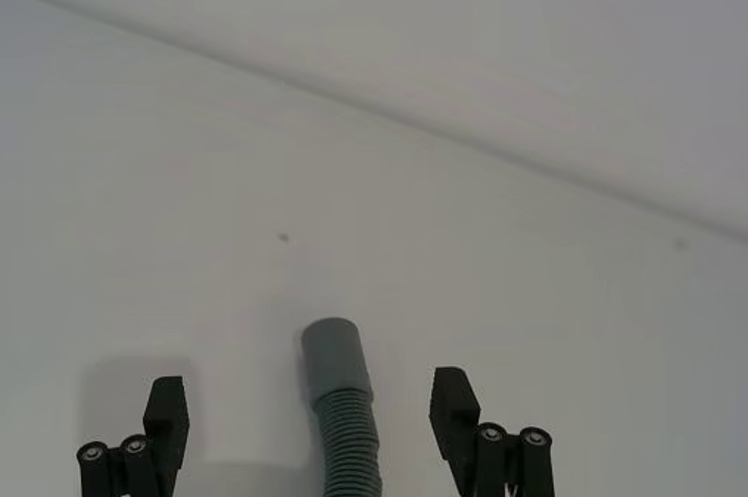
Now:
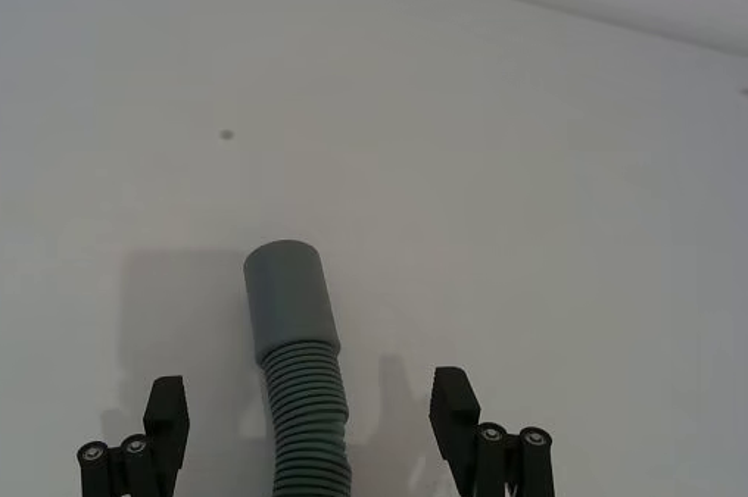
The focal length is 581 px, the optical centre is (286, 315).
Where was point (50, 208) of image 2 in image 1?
[161, 282]
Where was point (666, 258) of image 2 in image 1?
[620, 360]
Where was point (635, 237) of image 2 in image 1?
[598, 343]
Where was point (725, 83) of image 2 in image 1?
[664, 237]
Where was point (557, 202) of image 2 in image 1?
[540, 313]
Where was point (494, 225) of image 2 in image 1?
[493, 326]
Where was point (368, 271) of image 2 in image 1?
[400, 351]
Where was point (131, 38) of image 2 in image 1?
[222, 163]
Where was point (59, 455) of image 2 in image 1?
hidden
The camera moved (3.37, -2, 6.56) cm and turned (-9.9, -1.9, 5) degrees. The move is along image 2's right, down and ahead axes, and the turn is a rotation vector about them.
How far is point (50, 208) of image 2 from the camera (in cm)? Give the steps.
Same point in image 1: (161, 282)
Lens distortion: small
Without the rotation = (161, 282) rotated by (9.9, 1.9, -5) degrees = (171, 190)
Shift in x = 171 - 50 = 121 px
Pixels from centre = 171 - 286 = -115 px
Depth = (focal length × move right - pixels from centre × move ahead) / shift = (581 × 3.37 - (-115) × 6.56) / 121 = (1957.97 - (-754.4)) / 121 = 2712.37 / 121 = 22.4 cm
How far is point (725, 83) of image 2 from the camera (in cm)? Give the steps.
Same point in image 1: (664, 237)
Lens distortion: small
Without the rotation = (664, 237) rotated by (9.9, 1.9, -5) degrees = (697, 92)
Shift in x = 697 - 725 = -28 px
Pixels from centre = 697 - 286 = 411 px
Depth = (focal length × move right - pixels from centre × move ahead) / shift = (581 × 3.37 - 411 × 6.56) / (-28) = (1957.97 - 2696.16) / (-28) = -738.19 / (-28) = 26.4 cm
